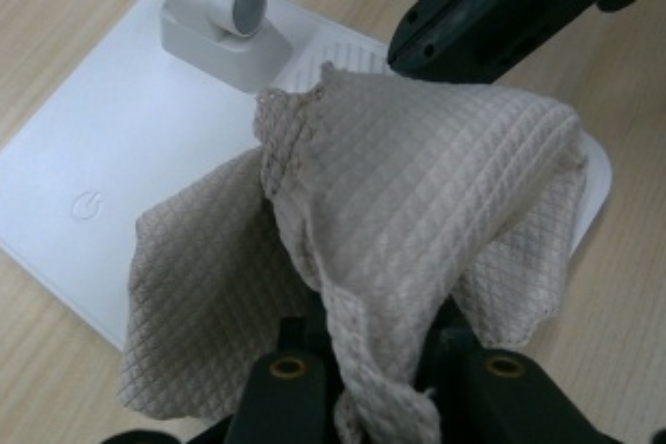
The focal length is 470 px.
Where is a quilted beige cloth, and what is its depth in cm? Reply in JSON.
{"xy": [397, 205], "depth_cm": 8.4}
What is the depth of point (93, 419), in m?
0.138
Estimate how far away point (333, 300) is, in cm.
7.9
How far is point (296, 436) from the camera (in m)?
0.059
